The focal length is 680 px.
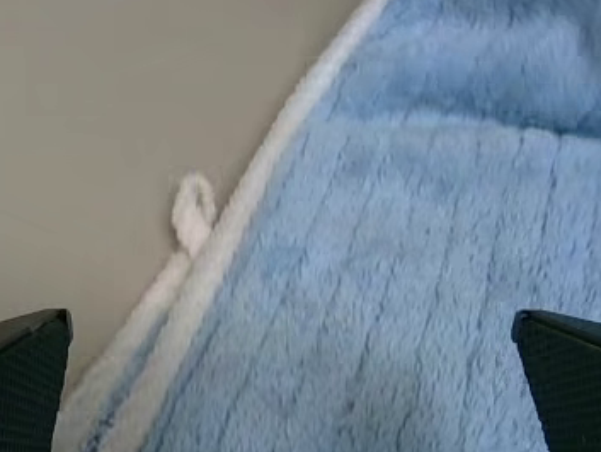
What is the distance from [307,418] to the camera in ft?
0.436

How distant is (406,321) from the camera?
15.0 centimetres

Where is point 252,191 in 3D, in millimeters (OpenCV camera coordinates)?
(-13, -9, 179)

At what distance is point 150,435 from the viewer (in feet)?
0.416

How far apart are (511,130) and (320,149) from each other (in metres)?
0.054

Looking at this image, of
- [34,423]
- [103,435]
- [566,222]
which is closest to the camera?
[34,423]

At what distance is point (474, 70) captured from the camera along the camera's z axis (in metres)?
0.202

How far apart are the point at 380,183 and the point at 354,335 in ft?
0.166

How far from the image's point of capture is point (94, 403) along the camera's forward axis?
13.3 centimetres

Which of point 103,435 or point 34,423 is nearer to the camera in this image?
point 34,423

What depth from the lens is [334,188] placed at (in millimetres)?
181

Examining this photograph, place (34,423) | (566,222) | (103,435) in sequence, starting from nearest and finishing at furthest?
(34,423) → (103,435) → (566,222)

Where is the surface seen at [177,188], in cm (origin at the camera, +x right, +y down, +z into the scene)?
(-3.6, -1.1, 19.3)

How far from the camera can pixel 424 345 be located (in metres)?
0.146

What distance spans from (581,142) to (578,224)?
0.103 feet

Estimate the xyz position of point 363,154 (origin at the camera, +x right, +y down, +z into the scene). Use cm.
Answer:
(1.7, -1.9, 19.0)

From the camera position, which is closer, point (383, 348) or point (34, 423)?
point (34, 423)

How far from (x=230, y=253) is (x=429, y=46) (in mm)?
91

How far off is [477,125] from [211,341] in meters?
0.102

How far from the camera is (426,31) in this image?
0.211m

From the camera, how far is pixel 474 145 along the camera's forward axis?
0.193 meters

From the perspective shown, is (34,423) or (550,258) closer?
(34,423)
